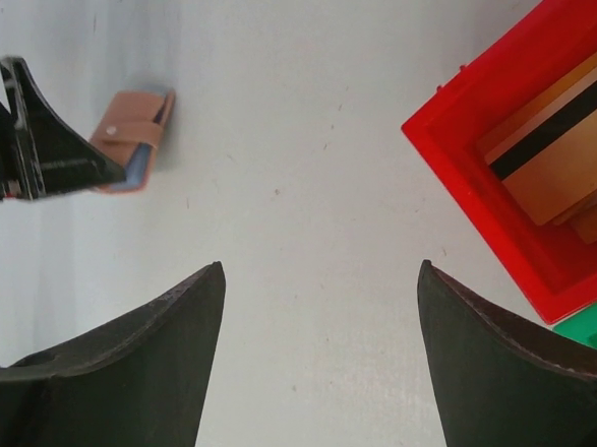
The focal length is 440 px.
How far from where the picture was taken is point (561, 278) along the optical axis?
0.196 m

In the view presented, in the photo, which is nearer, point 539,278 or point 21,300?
point 539,278

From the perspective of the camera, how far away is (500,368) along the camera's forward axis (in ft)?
0.257

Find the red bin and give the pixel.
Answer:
(479, 174)

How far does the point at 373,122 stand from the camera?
317 millimetres

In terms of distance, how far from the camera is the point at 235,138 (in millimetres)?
389

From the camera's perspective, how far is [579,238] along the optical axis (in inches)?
9.50

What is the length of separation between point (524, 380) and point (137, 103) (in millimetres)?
413

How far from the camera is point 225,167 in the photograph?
39.7cm

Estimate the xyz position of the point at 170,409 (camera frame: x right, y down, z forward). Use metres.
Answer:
(-0.028, 0.041, 0.098)

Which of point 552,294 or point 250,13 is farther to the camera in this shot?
point 250,13

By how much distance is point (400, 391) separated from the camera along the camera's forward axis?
0.309 m

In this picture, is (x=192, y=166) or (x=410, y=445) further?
(x=192, y=166)

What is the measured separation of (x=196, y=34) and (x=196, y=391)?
376 mm

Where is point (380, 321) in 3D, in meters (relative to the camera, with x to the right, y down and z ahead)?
(0.060, 0.071, 0.316)

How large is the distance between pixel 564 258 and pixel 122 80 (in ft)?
1.469

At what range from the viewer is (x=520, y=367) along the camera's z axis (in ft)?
0.232

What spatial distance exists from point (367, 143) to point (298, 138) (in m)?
0.061
